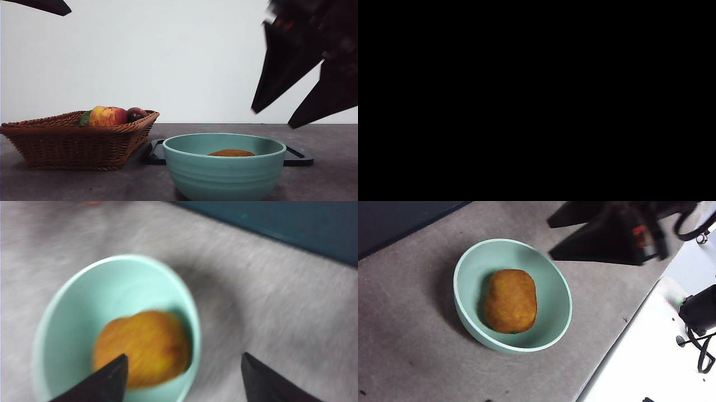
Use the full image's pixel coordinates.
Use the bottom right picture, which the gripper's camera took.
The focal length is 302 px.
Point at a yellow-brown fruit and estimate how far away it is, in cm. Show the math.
Location: (511, 300)
Edge pixels: (510, 269), (510, 333)
Apparent size = 333 - 269 = 64 px
True size ~ 6.7 cm
Depth = focal length * true size / apparent size = 302 * 6.7 / 64 = 31.6 cm
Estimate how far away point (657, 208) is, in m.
0.255
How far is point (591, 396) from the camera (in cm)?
36.2
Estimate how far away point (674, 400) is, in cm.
42.9
